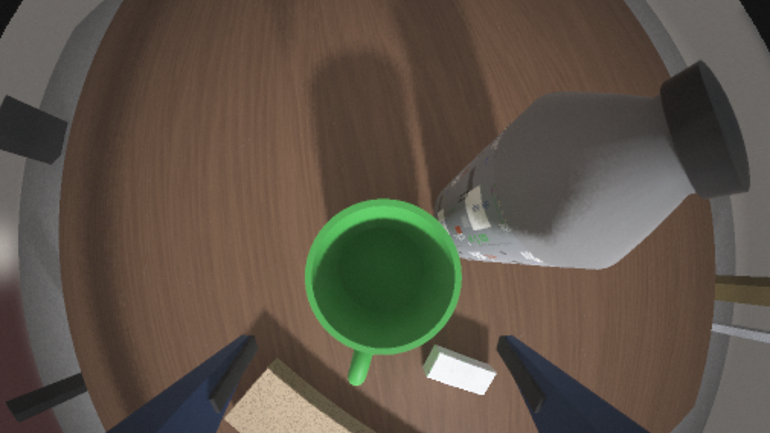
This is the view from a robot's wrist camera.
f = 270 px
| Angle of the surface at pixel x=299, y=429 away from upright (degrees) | 90 |
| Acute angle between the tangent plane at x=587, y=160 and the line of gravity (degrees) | 28 |
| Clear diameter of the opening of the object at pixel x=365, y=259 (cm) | 6.7 |
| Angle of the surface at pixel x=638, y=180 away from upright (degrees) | 29 |
